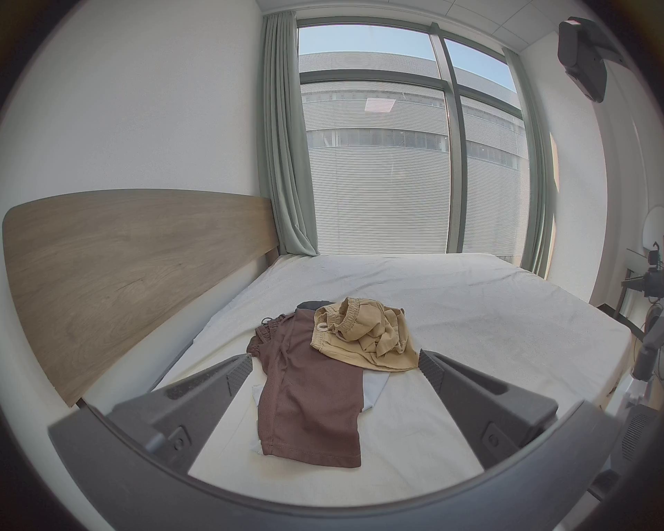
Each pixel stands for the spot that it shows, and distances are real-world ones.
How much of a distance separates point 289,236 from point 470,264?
1.382 m

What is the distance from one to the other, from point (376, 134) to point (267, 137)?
0.905 metres

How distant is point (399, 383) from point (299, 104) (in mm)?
1728

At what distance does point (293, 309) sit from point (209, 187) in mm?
668

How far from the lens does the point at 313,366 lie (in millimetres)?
365

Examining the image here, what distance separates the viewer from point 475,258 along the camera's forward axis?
126.2 centimetres

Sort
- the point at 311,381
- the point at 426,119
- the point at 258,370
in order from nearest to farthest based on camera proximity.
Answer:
the point at 311,381, the point at 258,370, the point at 426,119

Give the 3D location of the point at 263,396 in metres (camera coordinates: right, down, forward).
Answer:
(-0.127, 0.243, 0.277)

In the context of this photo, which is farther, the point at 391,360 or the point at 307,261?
the point at 307,261

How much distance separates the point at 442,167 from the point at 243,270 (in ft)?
6.044

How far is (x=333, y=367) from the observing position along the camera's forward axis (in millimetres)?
364

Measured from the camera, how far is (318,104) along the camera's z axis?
4.047 ft

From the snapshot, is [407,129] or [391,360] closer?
[391,360]

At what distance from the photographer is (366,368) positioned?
0.387m

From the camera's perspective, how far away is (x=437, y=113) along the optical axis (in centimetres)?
120.8

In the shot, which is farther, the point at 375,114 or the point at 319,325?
the point at 375,114

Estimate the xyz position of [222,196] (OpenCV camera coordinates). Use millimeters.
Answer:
(-518, -330, 738)

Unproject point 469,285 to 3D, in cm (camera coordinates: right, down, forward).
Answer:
(73.2, 10.2, 80.1)

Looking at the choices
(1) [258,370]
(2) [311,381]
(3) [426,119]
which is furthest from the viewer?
(3) [426,119]

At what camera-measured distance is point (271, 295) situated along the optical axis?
30.03 inches

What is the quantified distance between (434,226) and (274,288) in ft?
4.920

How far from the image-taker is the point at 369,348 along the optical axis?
43.2cm

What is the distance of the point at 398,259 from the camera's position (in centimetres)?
128.6
